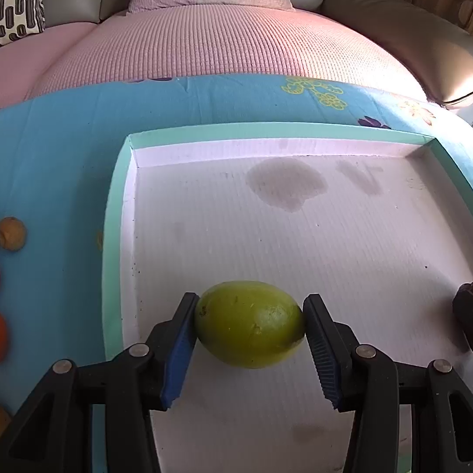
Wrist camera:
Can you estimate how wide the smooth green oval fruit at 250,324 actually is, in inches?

It measures about 1.7 inches.

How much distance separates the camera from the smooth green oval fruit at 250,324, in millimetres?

I'd estimate 94 millimetres.

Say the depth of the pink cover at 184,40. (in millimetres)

Somewhere near 324 millimetres.

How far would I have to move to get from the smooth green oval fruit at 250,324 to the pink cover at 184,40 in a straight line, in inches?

Straight line: 16.0 inches.

